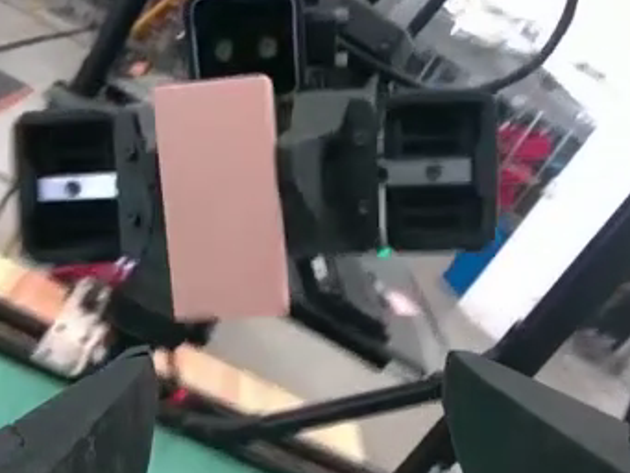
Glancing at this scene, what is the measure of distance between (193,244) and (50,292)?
0.637 metres

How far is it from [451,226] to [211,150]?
0.390ft

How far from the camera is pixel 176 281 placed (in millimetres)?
156

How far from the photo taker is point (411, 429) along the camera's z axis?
0.898 m

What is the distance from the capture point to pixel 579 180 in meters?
4.311

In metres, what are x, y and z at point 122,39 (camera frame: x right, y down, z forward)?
(-0.323, -0.329, 0.988)

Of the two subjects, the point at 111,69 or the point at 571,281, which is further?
the point at 111,69

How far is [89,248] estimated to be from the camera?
0.237 metres

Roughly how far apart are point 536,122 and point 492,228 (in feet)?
17.097

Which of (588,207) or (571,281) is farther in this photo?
(588,207)

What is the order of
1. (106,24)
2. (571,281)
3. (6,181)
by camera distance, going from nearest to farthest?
1. (571,281)
2. (106,24)
3. (6,181)

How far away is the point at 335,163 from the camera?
0.694ft

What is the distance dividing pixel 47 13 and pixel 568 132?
4.373 metres

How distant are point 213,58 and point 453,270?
187.06 inches

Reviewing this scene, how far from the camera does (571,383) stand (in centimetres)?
424.8

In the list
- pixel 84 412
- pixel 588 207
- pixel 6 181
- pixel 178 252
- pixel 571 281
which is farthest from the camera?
pixel 588 207

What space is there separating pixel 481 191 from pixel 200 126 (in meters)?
0.121

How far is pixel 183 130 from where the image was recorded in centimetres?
15.2

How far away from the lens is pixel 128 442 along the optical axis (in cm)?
8.4

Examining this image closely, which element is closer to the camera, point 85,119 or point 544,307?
point 85,119

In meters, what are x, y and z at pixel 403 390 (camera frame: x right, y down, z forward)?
(0.092, 0.163, 0.638)

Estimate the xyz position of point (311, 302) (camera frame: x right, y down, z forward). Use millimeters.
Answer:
(-9, 109, 990)

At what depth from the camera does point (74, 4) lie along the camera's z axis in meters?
5.301
